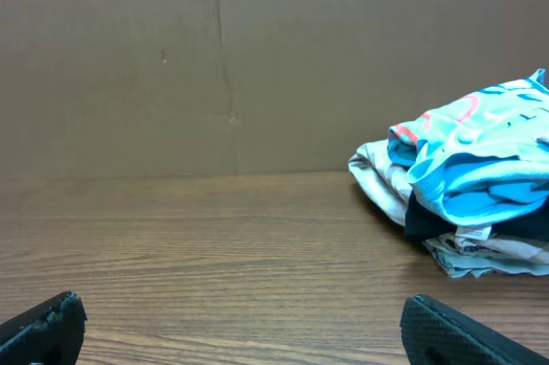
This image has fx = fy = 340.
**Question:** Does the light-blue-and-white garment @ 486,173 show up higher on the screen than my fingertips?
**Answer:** yes

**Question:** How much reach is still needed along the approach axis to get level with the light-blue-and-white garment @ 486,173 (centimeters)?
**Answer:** 19.0

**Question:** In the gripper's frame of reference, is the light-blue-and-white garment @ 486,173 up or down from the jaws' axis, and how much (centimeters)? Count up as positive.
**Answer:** -3.5

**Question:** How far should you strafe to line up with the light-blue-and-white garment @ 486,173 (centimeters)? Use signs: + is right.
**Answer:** +20.3

